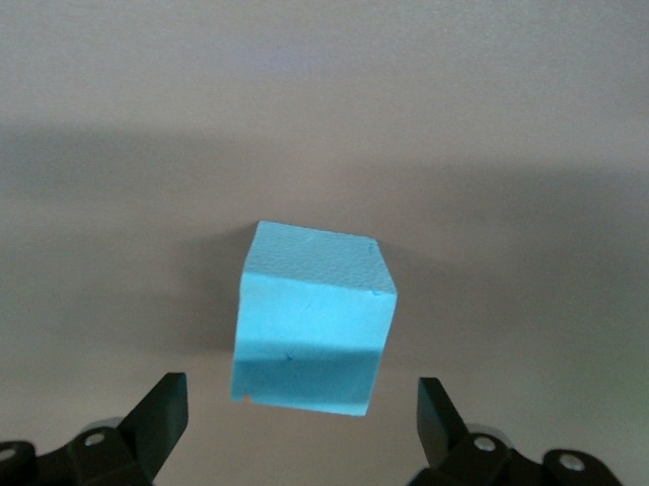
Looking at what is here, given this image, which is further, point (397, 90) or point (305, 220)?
point (305, 220)

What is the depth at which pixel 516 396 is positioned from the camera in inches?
9.33

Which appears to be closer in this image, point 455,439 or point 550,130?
point 455,439

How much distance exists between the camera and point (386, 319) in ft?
0.47

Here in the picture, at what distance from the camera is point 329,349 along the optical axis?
0.15 metres

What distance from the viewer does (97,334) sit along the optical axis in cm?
21.1

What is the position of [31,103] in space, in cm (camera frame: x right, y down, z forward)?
(-12.4, -6.1, 16.4)

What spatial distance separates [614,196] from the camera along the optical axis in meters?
0.19

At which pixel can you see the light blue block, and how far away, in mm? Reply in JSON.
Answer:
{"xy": [313, 320], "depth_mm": 143}

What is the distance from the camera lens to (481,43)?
16.0 cm

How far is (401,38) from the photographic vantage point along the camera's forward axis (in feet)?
0.52

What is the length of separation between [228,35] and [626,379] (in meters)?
0.28

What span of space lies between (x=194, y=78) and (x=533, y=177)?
0.518ft

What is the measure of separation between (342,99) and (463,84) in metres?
0.05

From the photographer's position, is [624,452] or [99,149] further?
[624,452]

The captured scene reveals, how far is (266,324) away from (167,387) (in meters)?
0.04

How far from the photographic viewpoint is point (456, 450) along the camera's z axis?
4.04 inches

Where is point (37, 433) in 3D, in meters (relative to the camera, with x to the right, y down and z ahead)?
(-0.178, 0.114, 0.238)
